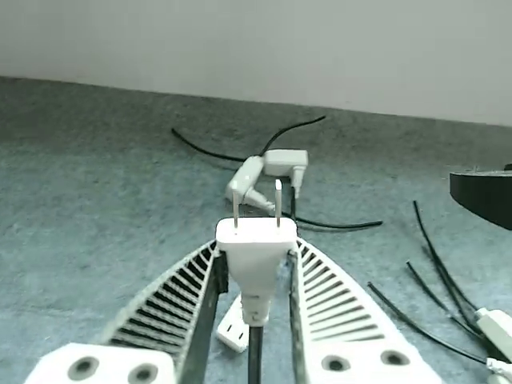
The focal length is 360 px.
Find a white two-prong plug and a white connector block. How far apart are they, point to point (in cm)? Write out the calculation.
White two-prong plug: at (254, 243), depth ≈ 11.9 cm
White connector block: at (232, 330), depth ≈ 32.6 cm
Offset in the image plane ≈ 10.9 cm
Depth offset = 32.6 − 11.9 = 20.7 cm
Total distance = √(offset in the image plane² + depth offset²) = √(10.9² + 20.7²) = 23.4 cm
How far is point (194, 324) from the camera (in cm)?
8.9
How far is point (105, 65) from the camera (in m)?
0.471
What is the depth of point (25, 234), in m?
0.361
